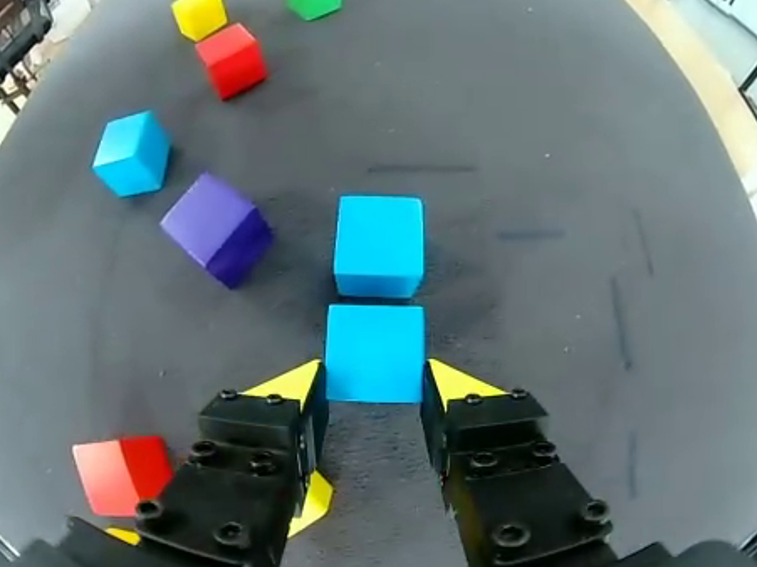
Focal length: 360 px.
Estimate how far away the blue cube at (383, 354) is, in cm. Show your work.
Physical span ≈ 2.9 cm
Edges: (326, 354), (423, 354)
Span in the image = 423 - 326 = 97 px
Depth = focal length × physical span / span in the image = 360 × 2.9 / 97 = 10.8 cm
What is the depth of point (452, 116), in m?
0.185
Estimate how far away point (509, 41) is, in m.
0.222
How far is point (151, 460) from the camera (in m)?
0.096
